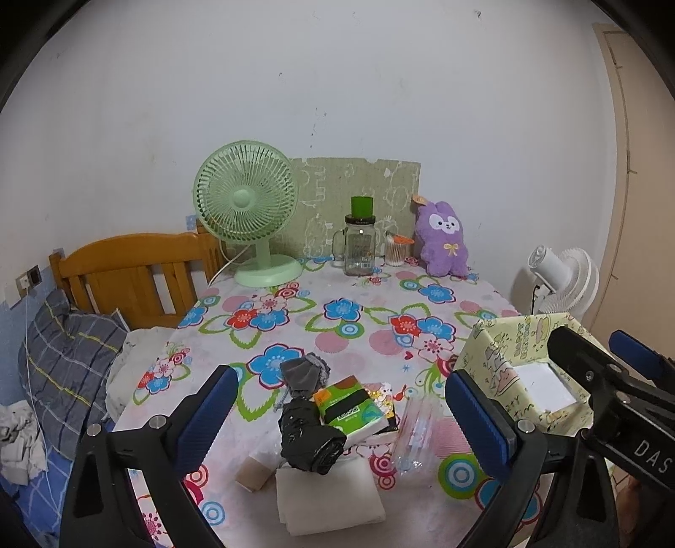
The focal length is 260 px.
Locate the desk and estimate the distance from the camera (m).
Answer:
(371,337), 0.413 m

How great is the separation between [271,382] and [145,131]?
0.81 meters

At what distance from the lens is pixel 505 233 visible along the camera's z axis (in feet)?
2.42

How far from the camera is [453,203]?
68.9 cm

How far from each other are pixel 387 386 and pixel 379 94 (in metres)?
0.69

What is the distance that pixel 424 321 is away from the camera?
0.45m

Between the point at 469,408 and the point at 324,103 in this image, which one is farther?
the point at 324,103

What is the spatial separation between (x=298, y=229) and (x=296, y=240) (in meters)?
0.03

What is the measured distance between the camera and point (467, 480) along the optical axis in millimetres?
191

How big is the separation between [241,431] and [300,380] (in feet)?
0.31

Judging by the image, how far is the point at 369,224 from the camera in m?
0.58

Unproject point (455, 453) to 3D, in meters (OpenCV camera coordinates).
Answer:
(0.125, 0.173, 0.223)

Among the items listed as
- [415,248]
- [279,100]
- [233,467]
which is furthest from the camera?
[415,248]

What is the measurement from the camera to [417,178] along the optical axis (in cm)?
65.4

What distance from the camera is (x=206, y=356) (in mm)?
362

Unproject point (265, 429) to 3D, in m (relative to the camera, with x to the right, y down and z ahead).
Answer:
(-0.085, 0.153, 0.258)

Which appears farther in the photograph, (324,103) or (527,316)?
(324,103)

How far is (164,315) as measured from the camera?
0.77m
